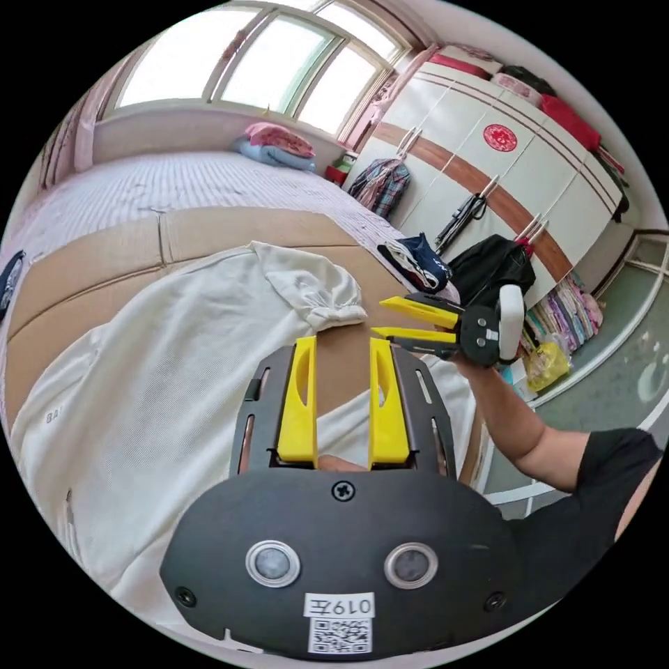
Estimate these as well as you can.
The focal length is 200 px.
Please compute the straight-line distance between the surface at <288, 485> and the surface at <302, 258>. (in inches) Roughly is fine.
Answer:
18
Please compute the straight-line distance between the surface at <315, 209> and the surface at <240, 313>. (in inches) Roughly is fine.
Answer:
33
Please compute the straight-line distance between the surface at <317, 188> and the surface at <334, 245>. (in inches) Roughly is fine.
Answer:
37
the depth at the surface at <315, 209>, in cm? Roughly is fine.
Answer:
87
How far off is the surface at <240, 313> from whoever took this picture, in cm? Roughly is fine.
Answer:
31
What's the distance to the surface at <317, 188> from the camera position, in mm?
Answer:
1167
